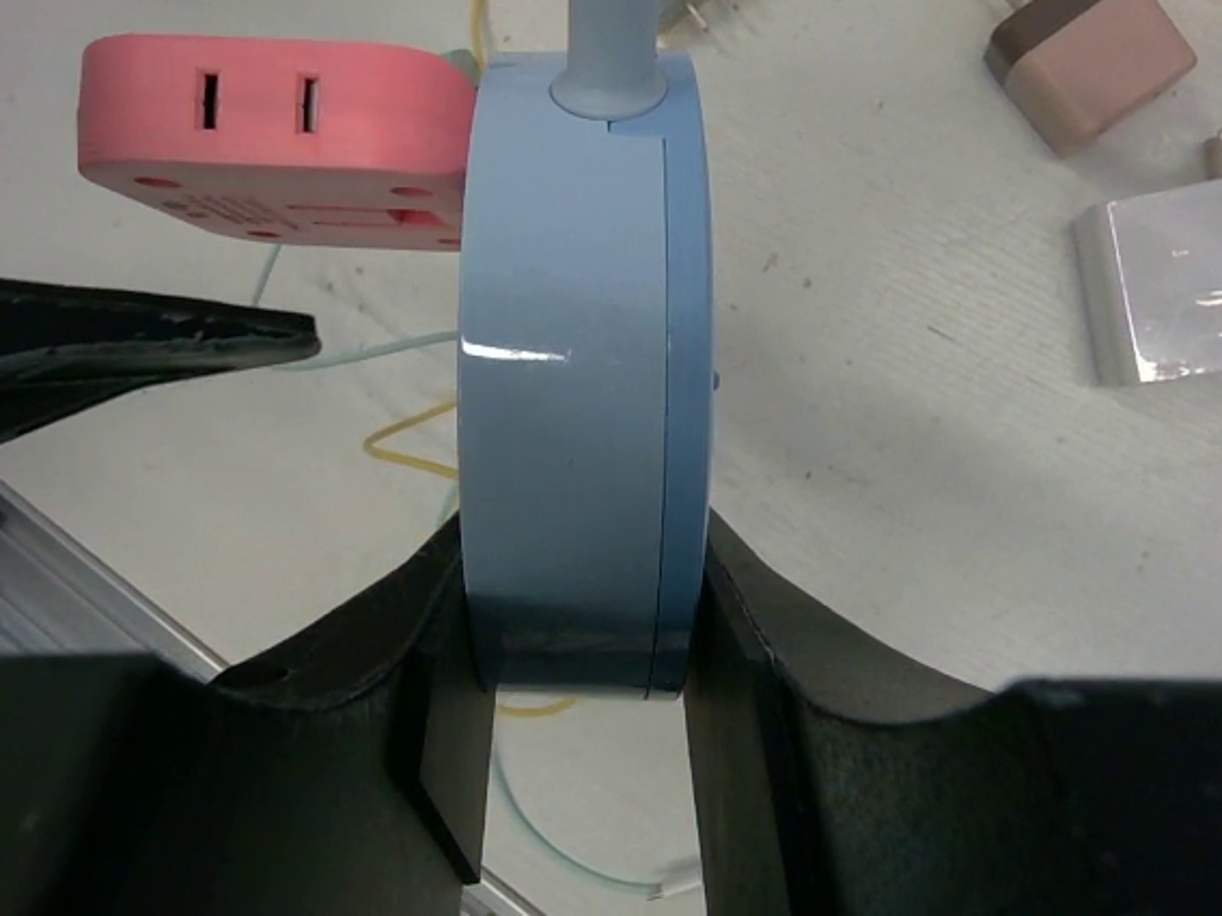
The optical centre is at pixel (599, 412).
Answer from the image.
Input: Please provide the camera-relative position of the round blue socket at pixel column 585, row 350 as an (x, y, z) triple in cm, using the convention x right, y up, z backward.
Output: (-0.2, 0.7, -9.0)
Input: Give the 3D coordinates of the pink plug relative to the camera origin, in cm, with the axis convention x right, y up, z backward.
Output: (-4.0, 3.4, -10.6)
